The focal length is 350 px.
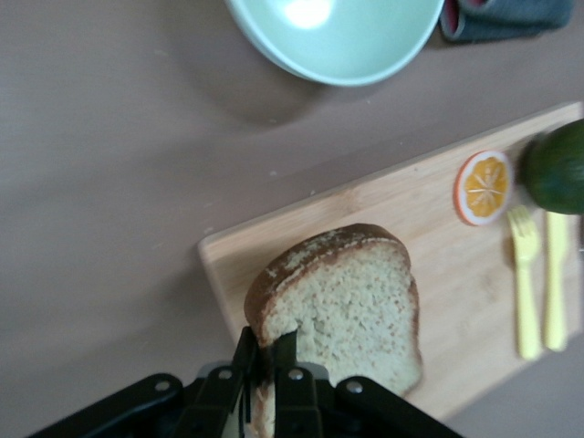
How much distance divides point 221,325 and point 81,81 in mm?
167

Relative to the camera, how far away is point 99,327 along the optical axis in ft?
0.699

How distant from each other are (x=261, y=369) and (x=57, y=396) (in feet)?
0.502

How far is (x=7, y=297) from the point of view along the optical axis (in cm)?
19.3

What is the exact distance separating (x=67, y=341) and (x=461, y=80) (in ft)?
1.053

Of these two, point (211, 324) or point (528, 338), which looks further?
point (528, 338)

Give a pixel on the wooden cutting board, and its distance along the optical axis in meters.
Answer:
(438,265), 0.277 meters

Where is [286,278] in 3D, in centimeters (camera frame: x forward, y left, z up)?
(14.9, 0.3, -2.5)

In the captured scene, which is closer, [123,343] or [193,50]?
[193,50]

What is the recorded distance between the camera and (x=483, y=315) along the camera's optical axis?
1.014ft

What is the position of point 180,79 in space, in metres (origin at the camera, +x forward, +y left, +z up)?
(0.199, 0.065, 0.080)

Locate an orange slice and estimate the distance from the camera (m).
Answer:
(484, 187), 0.270 m

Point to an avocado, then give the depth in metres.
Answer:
(557,168), 0.245 metres

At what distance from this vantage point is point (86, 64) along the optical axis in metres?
0.183

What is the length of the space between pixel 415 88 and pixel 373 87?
0.035m

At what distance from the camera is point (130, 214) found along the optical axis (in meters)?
0.206

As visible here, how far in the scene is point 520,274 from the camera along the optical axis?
0.308 meters

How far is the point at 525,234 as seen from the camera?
29.0 centimetres

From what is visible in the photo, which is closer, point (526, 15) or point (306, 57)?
point (306, 57)

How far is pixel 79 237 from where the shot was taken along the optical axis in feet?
0.654
